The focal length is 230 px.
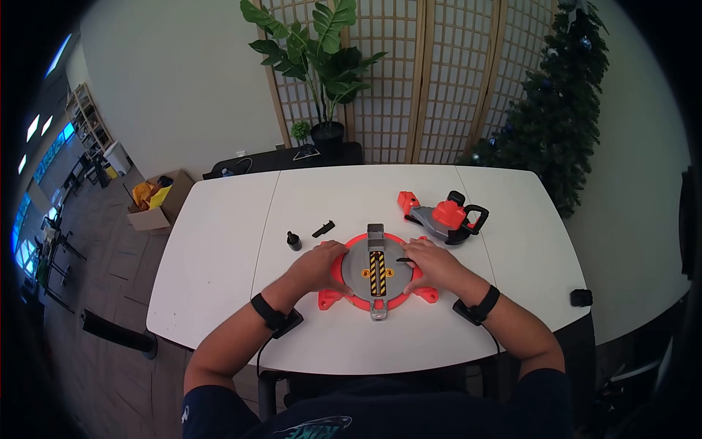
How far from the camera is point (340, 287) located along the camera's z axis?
42.3 centimetres

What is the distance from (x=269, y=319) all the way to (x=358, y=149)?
1100 mm

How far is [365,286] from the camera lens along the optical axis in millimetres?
445

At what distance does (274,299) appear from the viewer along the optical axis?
326 mm

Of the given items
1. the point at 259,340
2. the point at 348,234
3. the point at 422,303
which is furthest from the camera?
the point at 348,234

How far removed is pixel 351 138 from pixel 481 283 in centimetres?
117.3

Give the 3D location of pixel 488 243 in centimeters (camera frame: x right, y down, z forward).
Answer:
(36.0, 5.6, 53.0)

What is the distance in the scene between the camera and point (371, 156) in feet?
4.539

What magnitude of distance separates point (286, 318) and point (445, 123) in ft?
4.263

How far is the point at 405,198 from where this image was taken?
567mm

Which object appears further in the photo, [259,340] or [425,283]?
[425,283]

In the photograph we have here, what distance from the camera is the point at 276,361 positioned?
1.272ft

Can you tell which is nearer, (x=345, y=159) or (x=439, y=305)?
(x=439, y=305)

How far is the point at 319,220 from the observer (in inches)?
23.22

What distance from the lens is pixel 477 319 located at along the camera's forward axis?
13.11 inches

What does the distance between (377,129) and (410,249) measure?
39.25 inches

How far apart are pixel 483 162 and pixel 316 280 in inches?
43.49

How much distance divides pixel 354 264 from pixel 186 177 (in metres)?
1.708

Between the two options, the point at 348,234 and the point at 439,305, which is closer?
the point at 439,305

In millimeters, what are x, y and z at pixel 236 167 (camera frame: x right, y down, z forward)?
(-726, -338, 1200)

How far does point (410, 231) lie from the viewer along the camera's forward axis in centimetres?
54.8

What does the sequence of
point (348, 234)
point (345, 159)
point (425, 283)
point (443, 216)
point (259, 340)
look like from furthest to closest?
point (345, 159) → point (348, 234) → point (443, 216) → point (425, 283) → point (259, 340)

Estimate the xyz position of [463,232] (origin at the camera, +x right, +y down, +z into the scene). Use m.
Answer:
(0.265, 0.023, 0.507)
